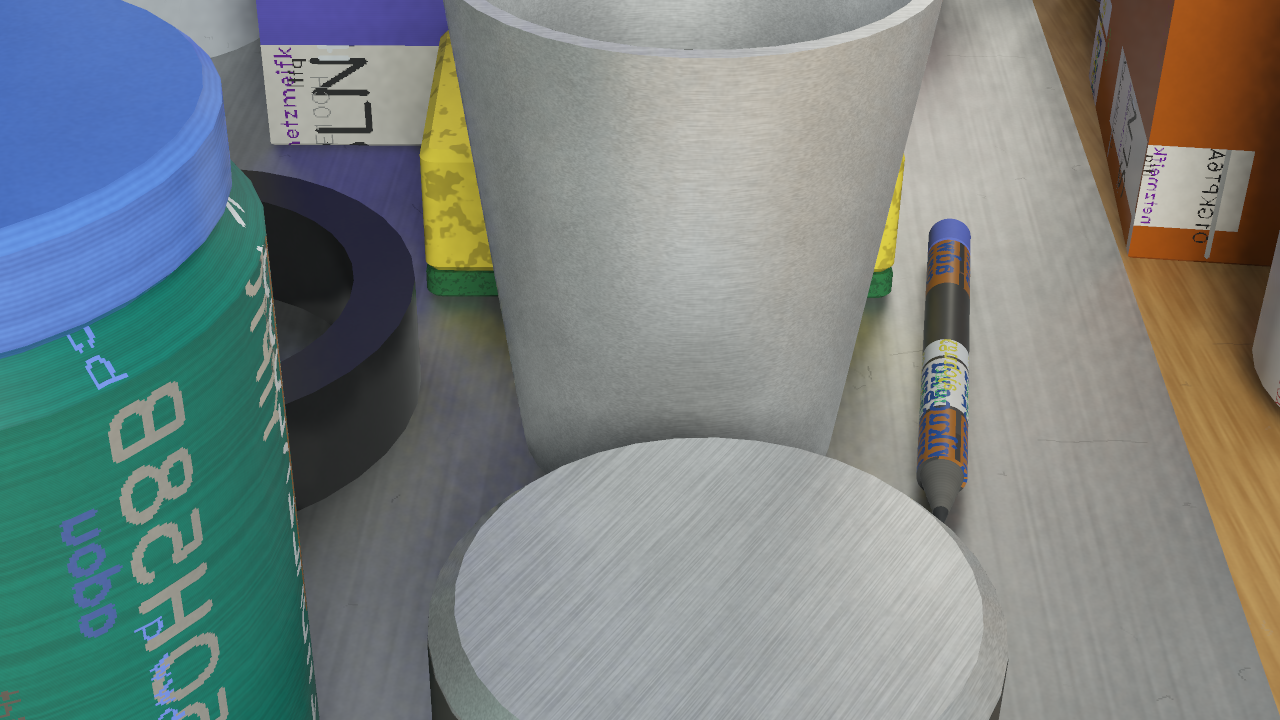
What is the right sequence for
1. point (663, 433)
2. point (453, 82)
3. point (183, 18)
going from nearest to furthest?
point (663, 433)
point (453, 82)
point (183, 18)

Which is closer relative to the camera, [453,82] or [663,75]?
[663,75]

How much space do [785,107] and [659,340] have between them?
0.161 ft

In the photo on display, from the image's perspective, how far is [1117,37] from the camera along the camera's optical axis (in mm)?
465

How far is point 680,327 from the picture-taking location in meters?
0.314

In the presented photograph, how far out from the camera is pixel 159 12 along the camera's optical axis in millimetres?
495

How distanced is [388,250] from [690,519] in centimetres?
11.6

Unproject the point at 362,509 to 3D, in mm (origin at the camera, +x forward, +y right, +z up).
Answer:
(346, -51, -28)

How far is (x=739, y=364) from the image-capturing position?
0.321 m

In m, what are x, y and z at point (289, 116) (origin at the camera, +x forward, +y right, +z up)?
(0.462, -0.086, 0.060)

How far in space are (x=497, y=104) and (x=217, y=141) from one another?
91mm

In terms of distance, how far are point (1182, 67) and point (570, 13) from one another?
138mm

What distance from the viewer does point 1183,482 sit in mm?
356

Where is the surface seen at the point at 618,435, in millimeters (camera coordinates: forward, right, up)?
(333, -4, -13)

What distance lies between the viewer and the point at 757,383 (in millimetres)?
325

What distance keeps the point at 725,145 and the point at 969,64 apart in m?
0.240

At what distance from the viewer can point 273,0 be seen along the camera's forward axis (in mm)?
445

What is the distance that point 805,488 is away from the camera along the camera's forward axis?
11.63 inches

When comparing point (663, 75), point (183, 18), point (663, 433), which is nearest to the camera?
point (663, 75)

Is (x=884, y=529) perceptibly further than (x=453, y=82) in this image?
No

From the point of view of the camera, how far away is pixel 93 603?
0.697 ft

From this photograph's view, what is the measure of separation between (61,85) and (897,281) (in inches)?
9.23
